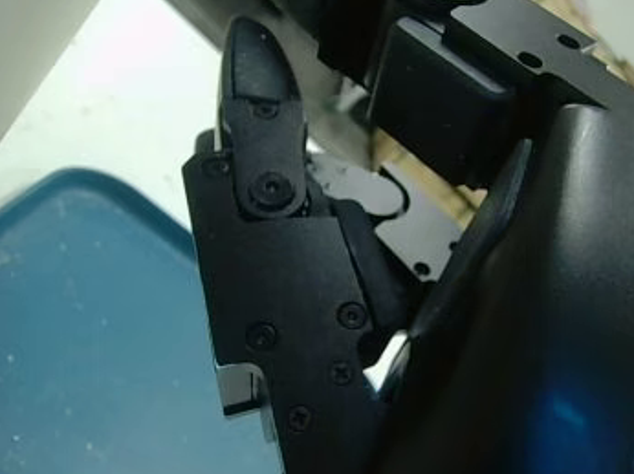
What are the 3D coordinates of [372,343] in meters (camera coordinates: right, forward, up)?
(0.008, 0.079, -0.015)

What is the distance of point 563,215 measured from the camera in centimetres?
6.0

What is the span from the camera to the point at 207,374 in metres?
0.290

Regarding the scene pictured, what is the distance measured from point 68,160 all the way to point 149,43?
18.6 cm

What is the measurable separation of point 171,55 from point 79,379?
0.315 m

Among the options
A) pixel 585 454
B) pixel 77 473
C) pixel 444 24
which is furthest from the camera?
pixel 77 473

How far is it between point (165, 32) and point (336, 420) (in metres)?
0.488

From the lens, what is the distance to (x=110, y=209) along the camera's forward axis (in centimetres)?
30.8

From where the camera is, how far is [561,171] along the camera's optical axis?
0.064 metres

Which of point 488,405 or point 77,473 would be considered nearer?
point 488,405

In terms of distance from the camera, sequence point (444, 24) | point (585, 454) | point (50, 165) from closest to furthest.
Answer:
point (585, 454) < point (444, 24) < point (50, 165)

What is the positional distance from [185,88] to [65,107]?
139 mm

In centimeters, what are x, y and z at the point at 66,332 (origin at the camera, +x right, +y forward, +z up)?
(-10.4, 24.8, -4.0)

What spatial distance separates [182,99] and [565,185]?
1.366 ft

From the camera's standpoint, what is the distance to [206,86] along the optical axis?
19.24 inches

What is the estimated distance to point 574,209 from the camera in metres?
0.060

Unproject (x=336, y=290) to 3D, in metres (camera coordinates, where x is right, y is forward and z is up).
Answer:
(0.003, 0.078, -0.008)

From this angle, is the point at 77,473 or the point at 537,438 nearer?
the point at 537,438

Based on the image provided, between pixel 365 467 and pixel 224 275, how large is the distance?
32mm

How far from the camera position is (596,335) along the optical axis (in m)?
0.053

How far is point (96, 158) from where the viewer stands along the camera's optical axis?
328 millimetres

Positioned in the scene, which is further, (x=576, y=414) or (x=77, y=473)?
(x=77, y=473)

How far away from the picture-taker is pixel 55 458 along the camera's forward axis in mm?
213
